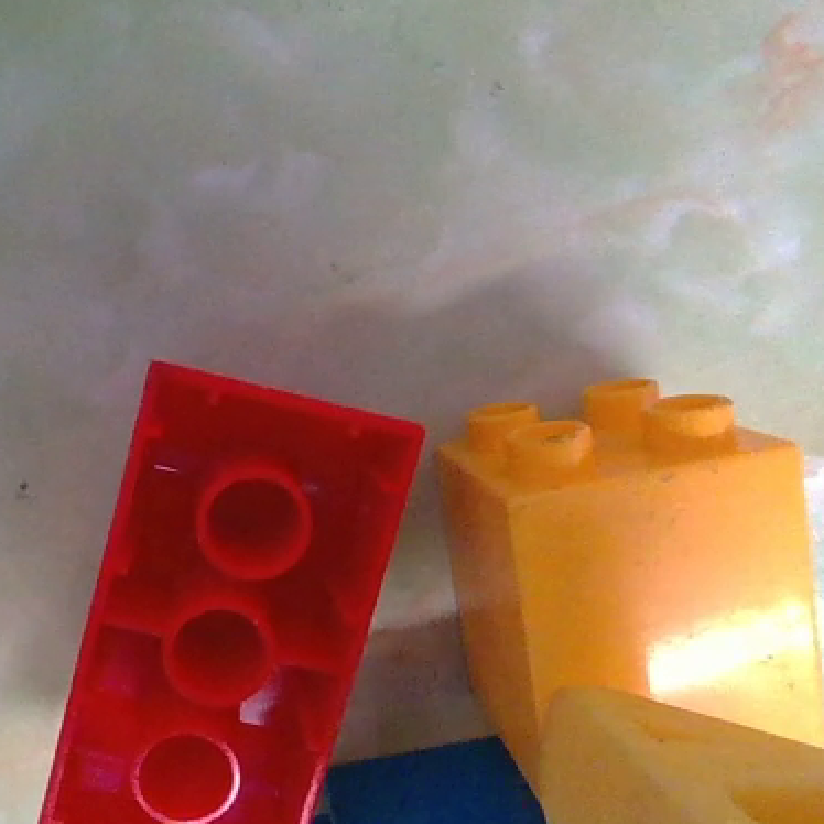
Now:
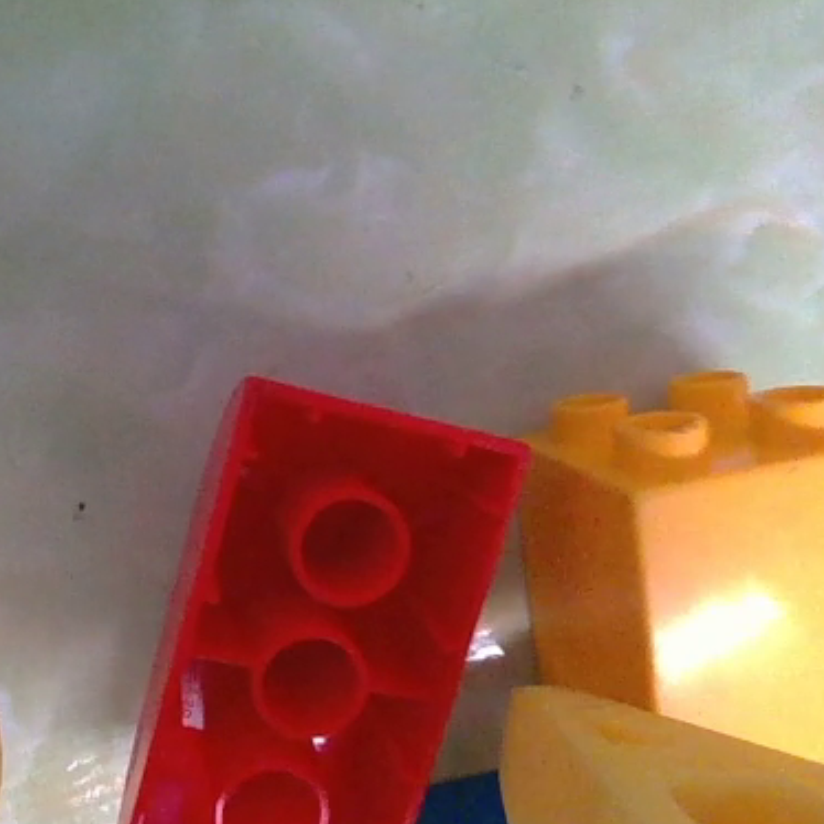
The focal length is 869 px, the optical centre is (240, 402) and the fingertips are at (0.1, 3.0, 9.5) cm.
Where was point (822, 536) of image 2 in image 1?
[701, 537]
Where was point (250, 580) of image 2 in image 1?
[160, 553]
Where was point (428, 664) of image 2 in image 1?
[335, 637]
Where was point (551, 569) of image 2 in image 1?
[464, 565]
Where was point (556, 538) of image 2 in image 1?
[464, 537]
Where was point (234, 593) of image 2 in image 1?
[144, 566]
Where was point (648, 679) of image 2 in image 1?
[530, 670]
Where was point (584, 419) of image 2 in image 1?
[494, 428]
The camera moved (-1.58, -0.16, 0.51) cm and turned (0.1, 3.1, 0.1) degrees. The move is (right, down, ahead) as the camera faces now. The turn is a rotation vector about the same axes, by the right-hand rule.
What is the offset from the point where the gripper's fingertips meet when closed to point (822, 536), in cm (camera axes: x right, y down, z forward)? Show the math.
In image 1: (701, 537)
Lens distortion: small
With the camera's turn undone = (701, 537) rotated by (-0.1, -3.1, -0.1) degrees = (643, 534)
Shift in x = 643 − 822 = -179 px
Pixels from centre = 643 − 240 = 403 px
Depth = (focal length × move right − pixels from centre × move ahead) / shift = (869 × (-1.58) − 403 × 0.51) / (-179) = (-1373.02 − 205.53) / (-179) = -1578.55 / (-179) = 8.8 cm
Right of the camera = (x − centre x) × depth / focal length = (822 − 240) × 8.8 / 869 = 5.9 cm
Down from the camera = (y − centre y) × depth / focal length = (536 − 402) × 8.8 / 869 = 1.4 cm
From the fingertips = (right, down, depth) − fingertips = (5.9, 1.4, 8.8) − (0.1, 3.0, 9.5) = (5.8, -1.6, -0.7) cm
Between the fingers? no
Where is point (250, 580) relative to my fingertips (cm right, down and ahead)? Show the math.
In image 1: (160, 553)
Lens distortion: small
With the camera's turn undone = (160, 553) rotated by (-0.1, -3.1, -0.1) degrees = (113, 556)
Shift in x = 113 − 250 = -137 px
Pixels from centre = 113 − 240 = -127 px
Depth = (focal length × move right − pixels from centre × move ahead) / shift = (869 × (-1.58) − (-127) × 0.51) / (-137) = (-1373.02 − (-64.77)) / (-137) = -1308.25 / (-137) = 9.5 cm
Right of the camera = (x − centre x) × depth / focal length = (250 − 240) × 9.5 / 869 = 0.1 cm
Down from the camera = (y − centre y) × depth / focal length = (580 − 402) × 9.5 / 869 = 1.9 cm
From the fingertips = (right, down, depth) − fingertips = (0.1, 1.9, 9.5) − (0.1, 3.0, 9.5) = (0.0, -1.1, 0.0) cm
Between the fingers? maybe
